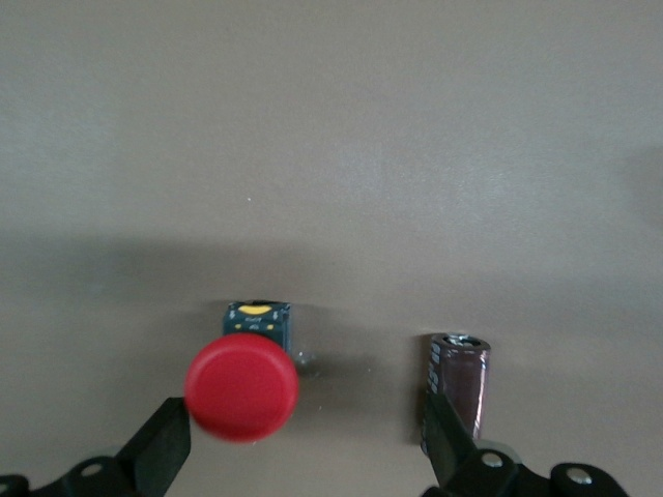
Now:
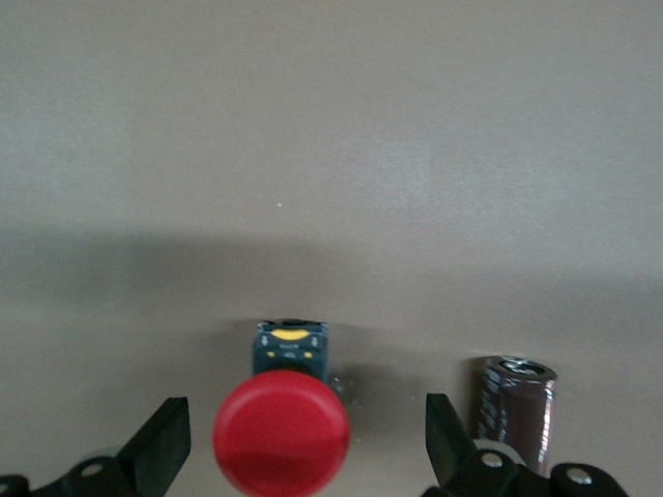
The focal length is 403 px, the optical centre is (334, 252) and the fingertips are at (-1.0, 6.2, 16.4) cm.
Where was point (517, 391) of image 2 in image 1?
[455, 361]
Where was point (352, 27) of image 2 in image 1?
[313, 42]
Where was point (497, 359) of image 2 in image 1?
[442, 335]
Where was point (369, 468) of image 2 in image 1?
[331, 434]
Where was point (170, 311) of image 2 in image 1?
[152, 293]
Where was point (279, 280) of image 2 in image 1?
[249, 265]
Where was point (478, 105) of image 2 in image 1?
[424, 111]
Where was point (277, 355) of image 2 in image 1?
[243, 327]
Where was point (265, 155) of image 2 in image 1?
[236, 155]
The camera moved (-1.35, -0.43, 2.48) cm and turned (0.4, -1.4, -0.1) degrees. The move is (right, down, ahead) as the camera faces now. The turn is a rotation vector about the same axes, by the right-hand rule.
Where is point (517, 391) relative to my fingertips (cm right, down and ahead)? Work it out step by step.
Same point in image 1: (455, 361)
Lens distortion: small
Corrected for the turn = (455, 361) rotated by (-0.4, 1.4, 0.1) degrees = (466, 365)
Disparity in x = 466 - 517 = -51 px
Pixels from centre = 466 - 334 = 132 px
Depth = (focal length × move right - pixels from centre × move ahead) / disparity = (403 × (-1.35) - 132 × 2.48) / (-51) = (-544.05 - 327.36) / (-51) = -871.41 / (-51) = 17.1 cm
Right of the camera = (x - centre x) × depth / focal length = (517 - 334) × 17.1 / 403 = 7.8 cm
Down from the camera = (y - centre y) × depth / focal length = (391 - 252) × 17.1 / 403 = 5.9 cm
From the fingertips = (right, down, depth) - fingertips = (7.8, 5.9, 17.1) - (-1.0, 6.2, 16.4) = (8.8, -0.3, 0.7) cm
Is that point where the fingertips would close? no
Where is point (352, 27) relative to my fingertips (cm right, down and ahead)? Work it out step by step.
Same point in image 1: (313, 42)
Lens distortion: small
Corrected for the turn = (313, 42) rotated by (-0.4, 1.4, 0.1) degrees = (323, 46)
Disparity in x = 323 - 352 = -29 px
Pixels from centre = 323 - 334 = -11 px
Depth = (focal length × move right - pixels from centre × move ahead) / disparity = (403 × (-1.35) - (-11) × 2.48) / (-29) = (-544.05 - (-27.28)) / (-29) = -516.77 / (-29) = 17.8 cm
Right of the camera ≈ 0.8 cm
Down from the camera ≈ -10.1 cm
From the fingertips = (right, down, depth) - fingertips = (0.8, -10.1, 17.8) - (-1.0, 6.2, 16.4) = (1.8, -16.3, 1.4) cm
Is that point where the fingertips would close? no
